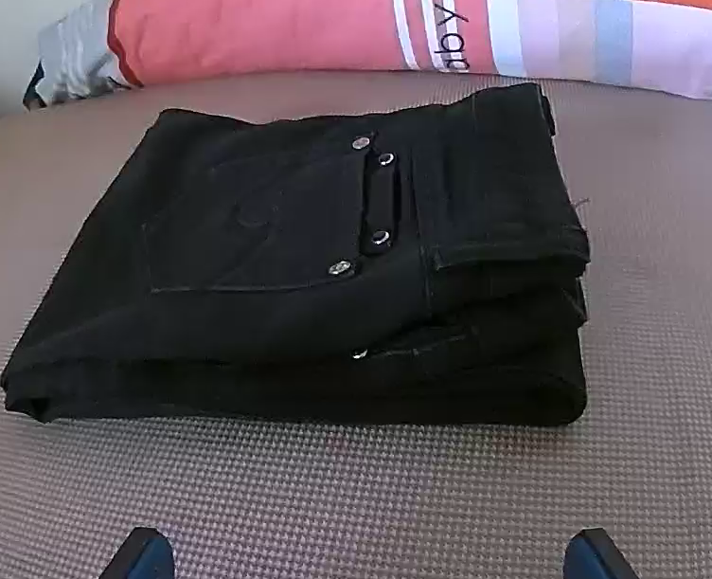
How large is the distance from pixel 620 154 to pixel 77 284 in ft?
1.128

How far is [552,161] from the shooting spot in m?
0.250

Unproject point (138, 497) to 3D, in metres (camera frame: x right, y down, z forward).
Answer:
(-0.087, 0.081, 0.211)

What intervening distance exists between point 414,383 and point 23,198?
1.267ft

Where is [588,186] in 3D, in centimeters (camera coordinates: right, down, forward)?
(14.1, -6.7, 33.6)

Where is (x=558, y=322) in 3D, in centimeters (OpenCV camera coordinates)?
(7.3, 1.1, 20.4)

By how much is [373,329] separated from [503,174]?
98 mm

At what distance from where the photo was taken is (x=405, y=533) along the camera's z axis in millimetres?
188

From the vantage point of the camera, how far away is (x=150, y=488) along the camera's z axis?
8.39 inches

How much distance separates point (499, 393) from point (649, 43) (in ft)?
1.140

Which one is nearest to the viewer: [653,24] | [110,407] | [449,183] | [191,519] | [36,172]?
[191,519]

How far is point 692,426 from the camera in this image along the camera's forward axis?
0.203 meters

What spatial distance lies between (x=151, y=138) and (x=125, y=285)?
0.122 m

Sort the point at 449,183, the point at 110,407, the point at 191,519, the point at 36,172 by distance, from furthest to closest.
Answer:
the point at 36,172
the point at 449,183
the point at 110,407
the point at 191,519

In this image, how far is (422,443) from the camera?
216mm

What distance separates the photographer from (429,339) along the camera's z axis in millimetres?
208

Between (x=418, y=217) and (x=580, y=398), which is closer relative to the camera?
(x=580, y=398)

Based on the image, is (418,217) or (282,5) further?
(282,5)

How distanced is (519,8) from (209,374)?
36.2cm

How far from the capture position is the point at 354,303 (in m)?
0.216

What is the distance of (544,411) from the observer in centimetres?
21.0

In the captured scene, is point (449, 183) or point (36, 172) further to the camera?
point (36, 172)

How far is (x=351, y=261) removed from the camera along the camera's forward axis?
0.805 ft
